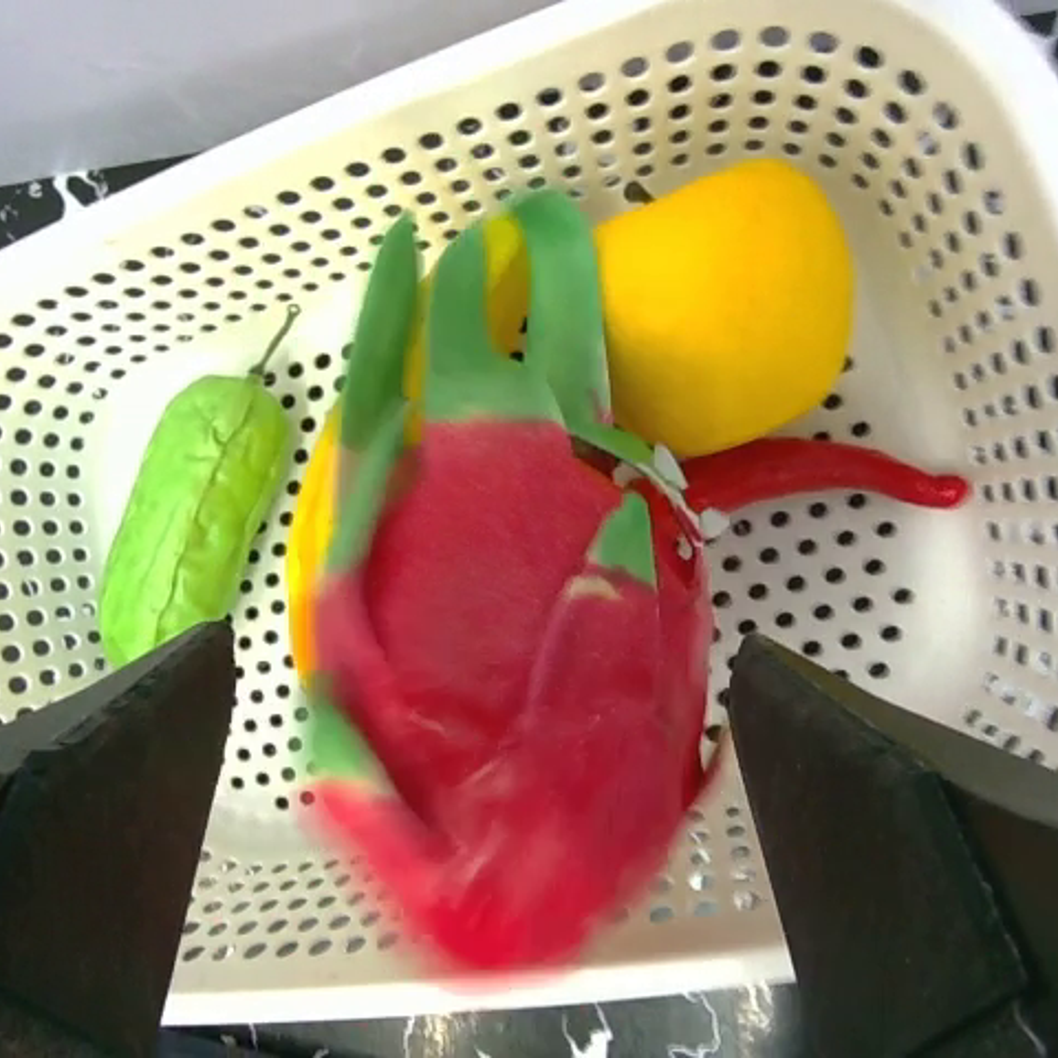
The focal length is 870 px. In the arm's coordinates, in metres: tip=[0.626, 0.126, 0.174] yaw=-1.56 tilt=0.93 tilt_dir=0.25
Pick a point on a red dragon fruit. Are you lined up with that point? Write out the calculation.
Red dragon fruit: pixel (514, 622)
Where the gripper would land if it went straight down: (472, 650)
Gap right in the picture ≈ 0.008 m
Gap up in the picture ≈ 0.005 m
Picture right, in the arm's axes = (cos(yaw), sin(yaw)) = (cos(-1.56), sin(-1.56)) = (0.011, -1.000)
Picture up, in the arm's axes = (-sin(yaw), cos(yaw)) = (1.000, 0.011)
Move = gap right * picture right + gap up * picture up = 0.008 * (0.011, -1.000) + 0.005 * (1.000, 0.011) = (0.005, -0.008) m
Goal = tip + move = (0.626, 0.126) + (0.005, -0.008) = (0.631, 0.118) m
Distance to move = sqrt(0.005^2 + (-0.008)^2) = 0.009 m
Lined up (within 0.02 m)? 0.009 < 0.02, so yes
